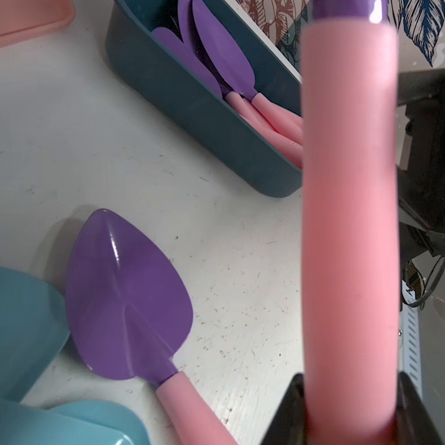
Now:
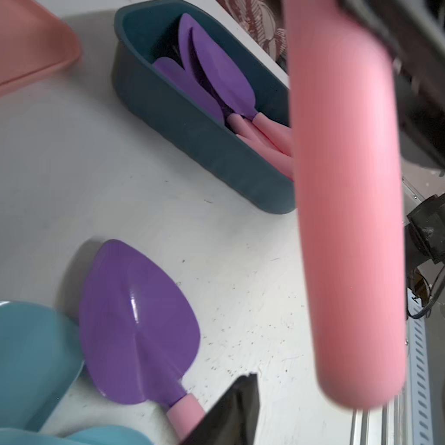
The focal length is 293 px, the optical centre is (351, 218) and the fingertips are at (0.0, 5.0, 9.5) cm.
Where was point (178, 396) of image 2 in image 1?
[169, 374]
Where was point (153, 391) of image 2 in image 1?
[142, 367]
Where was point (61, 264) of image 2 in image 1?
[45, 230]
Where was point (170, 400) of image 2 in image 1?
[159, 378]
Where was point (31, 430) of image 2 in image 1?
[12, 401]
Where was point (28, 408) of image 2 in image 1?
[9, 377]
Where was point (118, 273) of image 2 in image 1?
[108, 243]
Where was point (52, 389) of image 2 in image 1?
[35, 359]
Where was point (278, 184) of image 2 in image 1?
[276, 167]
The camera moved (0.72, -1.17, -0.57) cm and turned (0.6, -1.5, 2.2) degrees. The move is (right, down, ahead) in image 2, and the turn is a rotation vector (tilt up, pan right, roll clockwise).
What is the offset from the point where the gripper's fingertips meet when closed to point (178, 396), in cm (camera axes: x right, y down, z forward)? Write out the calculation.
In image 1: (169, 374)
Lens distortion: small, but non-square pixels can throw off triangulation
Depth ≈ 19.3 cm
Right of the camera ≈ -11.4 cm
Down from the camera ≈ 11.0 cm
From the fingertips = (right, down, depth) − fingertips = (-11.4, 11.0, 19.3) − (0.0, 5.0, 9.5) = (-11.4, 6.0, 9.8) cm
Would the fingertips close on that exact spot? no
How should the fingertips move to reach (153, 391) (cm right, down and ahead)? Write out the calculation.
In image 1: (142, 367)
Lens distortion: small, but non-square pixels can throw off triangulation
Depth ≈ 18.9 cm
Right of the camera ≈ -12.8 cm
Down from the camera ≈ 10.4 cm
From the fingertips = (right, down, depth) − fingertips = (-12.8, 10.4, 18.9) − (0.0, 5.0, 9.5) = (-12.8, 5.4, 9.4) cm
Would the fingertips close on that exact spot? no
